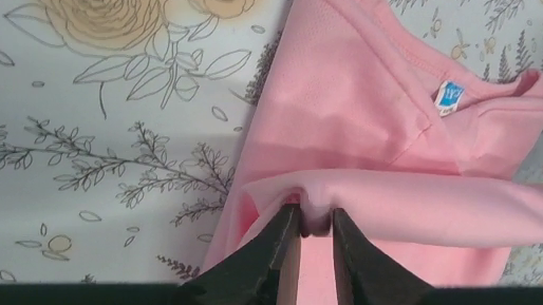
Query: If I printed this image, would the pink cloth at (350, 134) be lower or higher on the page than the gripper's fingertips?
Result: Higher.
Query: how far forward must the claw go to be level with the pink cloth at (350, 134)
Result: 5.5 cm.
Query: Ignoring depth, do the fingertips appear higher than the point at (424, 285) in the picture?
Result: Yes.
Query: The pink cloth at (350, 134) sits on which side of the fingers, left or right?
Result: Right.
